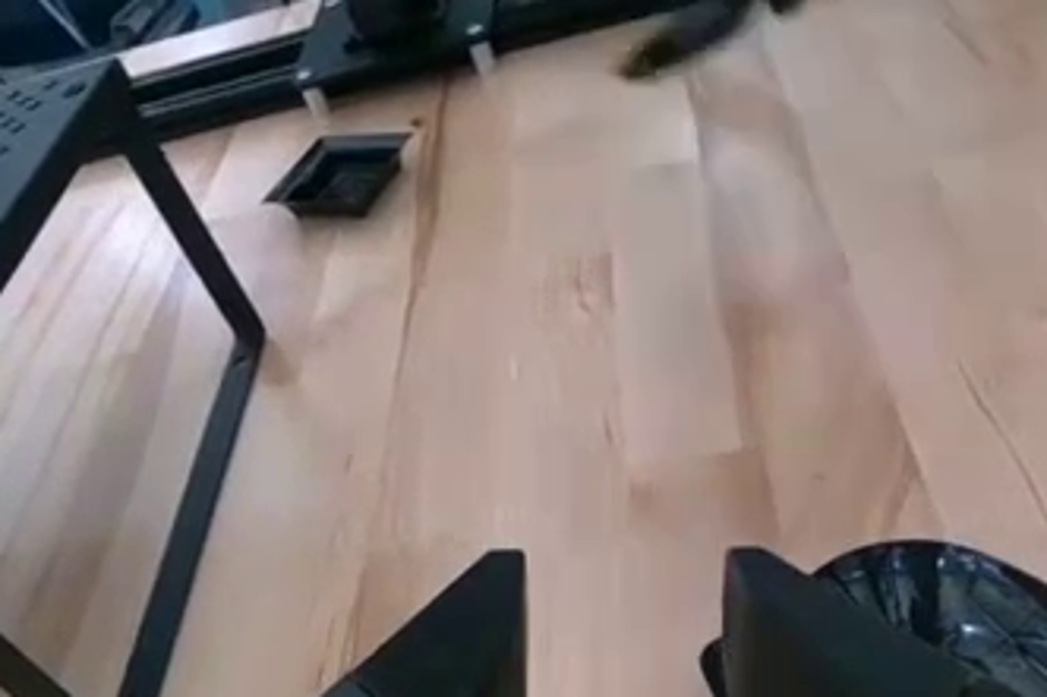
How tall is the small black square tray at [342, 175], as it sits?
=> 1.7cm
